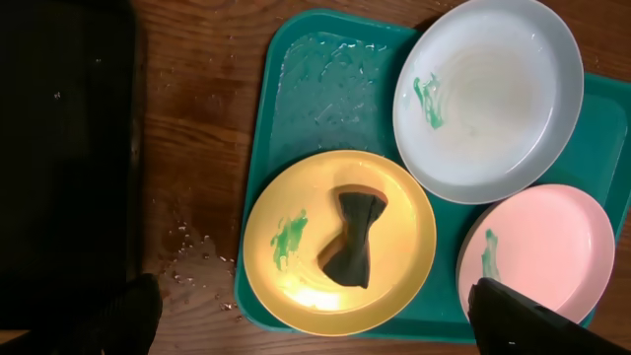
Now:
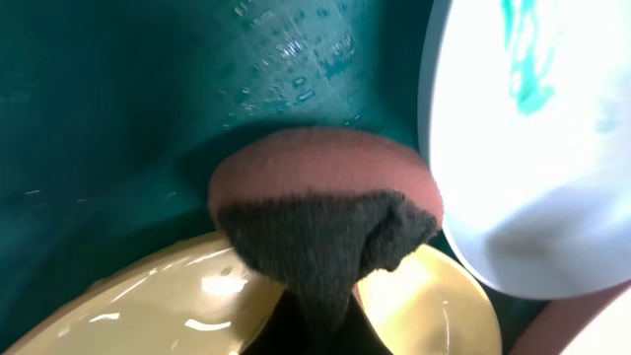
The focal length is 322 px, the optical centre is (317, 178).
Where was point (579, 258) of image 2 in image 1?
[475, 190]
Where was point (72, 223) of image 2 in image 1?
[288, 153]
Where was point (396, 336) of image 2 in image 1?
[392, 218]
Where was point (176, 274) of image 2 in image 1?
[314, 173]
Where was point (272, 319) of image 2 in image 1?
on the gripper
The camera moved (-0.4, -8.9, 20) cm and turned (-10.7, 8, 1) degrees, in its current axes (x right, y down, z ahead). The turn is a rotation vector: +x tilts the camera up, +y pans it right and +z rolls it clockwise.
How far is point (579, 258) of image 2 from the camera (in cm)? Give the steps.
Same point in image 1: (475, 190)
Lens distortion: small
Without the rotation = (475, 190) rotated by (10.7, -8, -1) degrees = (423, 128)
Shift in x = 423 − 579 = -156 px
Pixels from centre = 423 − 317 = 106 px
Depth = (focal length × move right − pixels from centre × move ahead) ÷ shift = (322 × (-0.4) − 106 × 20) ÷ (-156) = (-128.8 − 2120) ÷ (-156) = -2248.8 ÷ (-156) = 14.4 cm
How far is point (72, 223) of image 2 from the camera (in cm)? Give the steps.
Same point in image 1: (288, 153)
Lens distortion: small
Without the rotation = (288, 153) rotated by (10.7, -8, -1) degrees = (239, 90)
Shift in x = 239 − 72 = 167 px
Pixels from centre = 239 − 317 = -78 px
Depth = (focal length × move right − pixels from centre × move ahead) ÷ shift = (322 × (-0.4) − (-78) × 20) ÷ 167 = (-128.8 − (-1560)) ÷ 167 = 1431.2 ÷ 167 = 8.6 cm
